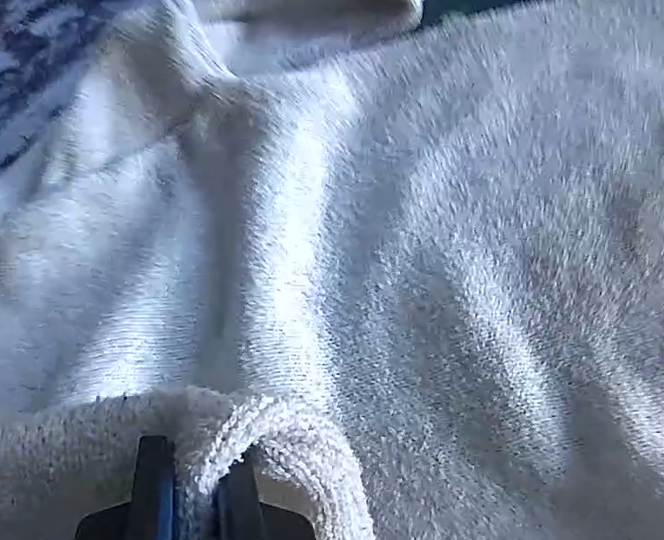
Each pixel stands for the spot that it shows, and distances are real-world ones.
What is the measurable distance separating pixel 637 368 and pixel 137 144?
24.0 centimetres

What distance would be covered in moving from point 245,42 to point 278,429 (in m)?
0.271

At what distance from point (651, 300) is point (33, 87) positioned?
1.299 ft

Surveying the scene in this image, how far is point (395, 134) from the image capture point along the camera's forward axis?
0.273 m

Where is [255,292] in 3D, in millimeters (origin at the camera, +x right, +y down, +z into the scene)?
(-28, 9, 243)

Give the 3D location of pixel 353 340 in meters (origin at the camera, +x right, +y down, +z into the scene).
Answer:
(0.008, 0.024, 0.229)

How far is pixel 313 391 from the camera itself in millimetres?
219

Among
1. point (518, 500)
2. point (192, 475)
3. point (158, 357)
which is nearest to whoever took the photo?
point (192, 475)

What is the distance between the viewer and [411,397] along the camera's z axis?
21.2 cm

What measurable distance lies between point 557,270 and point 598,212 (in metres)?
0.029

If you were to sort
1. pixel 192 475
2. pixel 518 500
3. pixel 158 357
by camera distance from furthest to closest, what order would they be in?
1. pixel 158 357
2. pixel 518 500
3. pixel 192 475

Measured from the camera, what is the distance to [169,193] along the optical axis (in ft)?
0.952

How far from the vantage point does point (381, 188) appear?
26.1cm

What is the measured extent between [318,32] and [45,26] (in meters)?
0.265

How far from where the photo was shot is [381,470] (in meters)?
0.201

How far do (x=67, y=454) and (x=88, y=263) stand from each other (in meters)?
0.186

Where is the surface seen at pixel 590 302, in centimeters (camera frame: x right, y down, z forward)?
(8.8, 1.0, 21.1)

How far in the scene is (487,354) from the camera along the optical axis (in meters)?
0.212

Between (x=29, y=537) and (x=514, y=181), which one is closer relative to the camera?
(x=29, y=537)

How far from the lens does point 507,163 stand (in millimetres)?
250

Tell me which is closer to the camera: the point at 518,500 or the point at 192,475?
the point at 192,475

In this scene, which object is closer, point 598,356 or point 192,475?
point 192,475

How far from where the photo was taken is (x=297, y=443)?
0.102 metres
